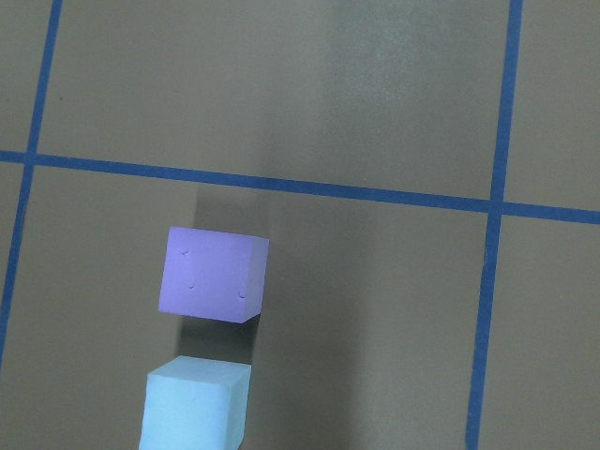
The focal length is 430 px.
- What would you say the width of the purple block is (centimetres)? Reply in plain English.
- The width across the purple block works out to 7.6 cm.
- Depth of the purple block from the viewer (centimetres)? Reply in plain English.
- Judging by eye, the purple block is 30.1 cm from the camera.
